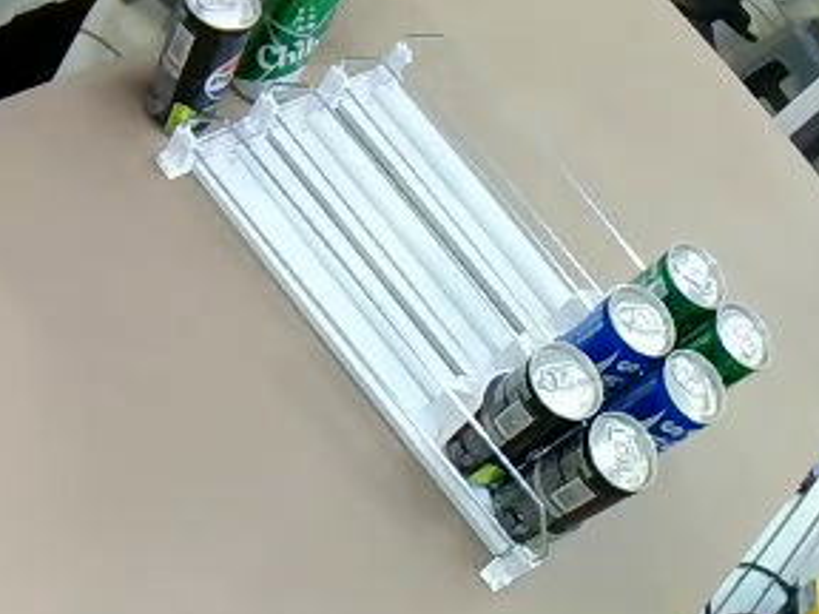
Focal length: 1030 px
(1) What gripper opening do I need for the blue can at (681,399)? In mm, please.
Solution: 59
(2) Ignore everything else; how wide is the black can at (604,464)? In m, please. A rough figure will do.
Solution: 0.05
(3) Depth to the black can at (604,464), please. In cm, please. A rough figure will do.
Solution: 60
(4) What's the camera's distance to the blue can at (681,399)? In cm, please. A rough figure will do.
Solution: 63
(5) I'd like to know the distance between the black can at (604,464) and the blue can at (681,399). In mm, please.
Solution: 73
